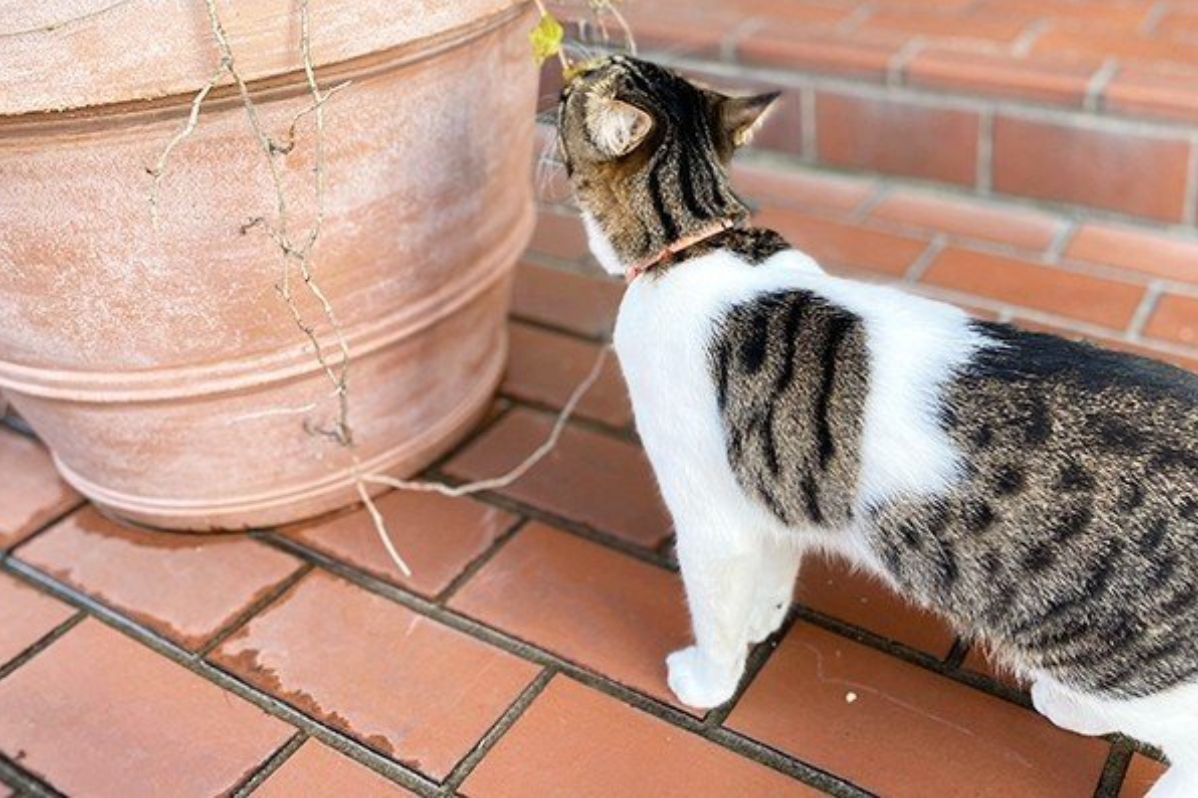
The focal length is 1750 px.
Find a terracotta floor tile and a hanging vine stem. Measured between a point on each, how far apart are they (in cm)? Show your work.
Terracotta floor tile: pixel (376, 670), depth ≈ 107.5 cm
Hanging vine stem: pixel (280, 208), depth ≈ 103.3 cm
Gap in the image plane ≈ 28.8 cm
Depth gap = 107.5 − 103.3 = 4.2 cm
Total distance = √(gap in the image plane² + depth gap²) = √(28.8² + 4.2²) = 29.1 cm
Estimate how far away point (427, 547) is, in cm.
116.0
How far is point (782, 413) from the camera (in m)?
0.960
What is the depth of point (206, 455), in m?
1.128
